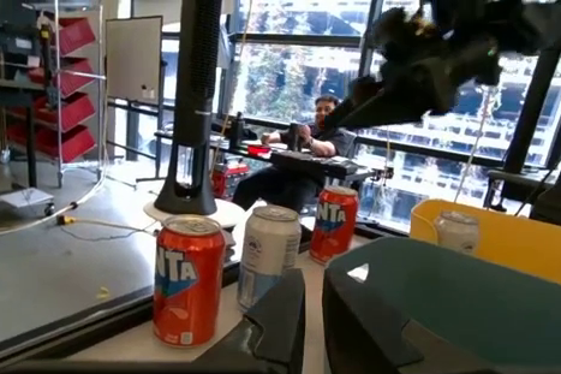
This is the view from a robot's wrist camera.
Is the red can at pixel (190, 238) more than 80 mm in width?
No
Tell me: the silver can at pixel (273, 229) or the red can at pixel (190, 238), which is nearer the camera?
The red can
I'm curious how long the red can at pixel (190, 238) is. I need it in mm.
About 130 mm
